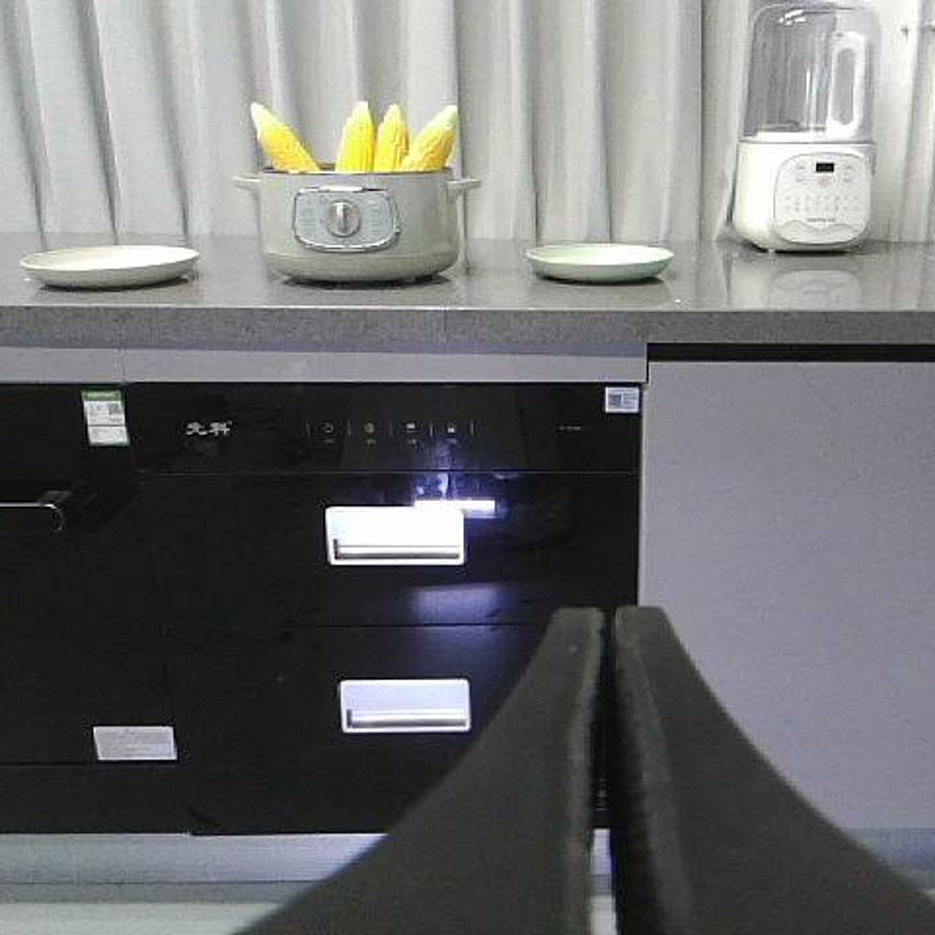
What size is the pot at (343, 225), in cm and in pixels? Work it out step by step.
Actual size ≈ 24.3 cm
Opposite edges: (260, 226), (459, 224)
Size in the image = √((459 − 260)² + (226 − 224)²) = 199 px
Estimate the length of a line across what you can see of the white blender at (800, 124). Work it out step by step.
Actual size ≈ 19.6 cm
Opposite edges: (745, 122), (872, 128)
Size in the image = √((872 − 745)² + (128 − 122)²) = 127 px
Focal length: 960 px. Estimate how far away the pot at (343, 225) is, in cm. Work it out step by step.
Depth = focal length × actual size / size in the image = 960 × 24.3 / 199 = 117.2 cm
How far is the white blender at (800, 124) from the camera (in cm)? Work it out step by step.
Depth = focal length × actual size / size in the image = 960 × 19.6 / 127 = 148.2 cm
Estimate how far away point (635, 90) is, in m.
1.59
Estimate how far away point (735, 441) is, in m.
1.13
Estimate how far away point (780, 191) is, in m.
1.46
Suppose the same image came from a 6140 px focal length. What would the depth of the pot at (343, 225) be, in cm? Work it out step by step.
Depth = focal length × actual size / size in the image = 6140 × 24.3 / 199 = 749.8 cm
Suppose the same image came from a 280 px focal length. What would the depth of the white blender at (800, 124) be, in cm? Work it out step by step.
Depth = focal length × actual size / size in the image = 280 × 19.6 / 127 = 43.2 cm
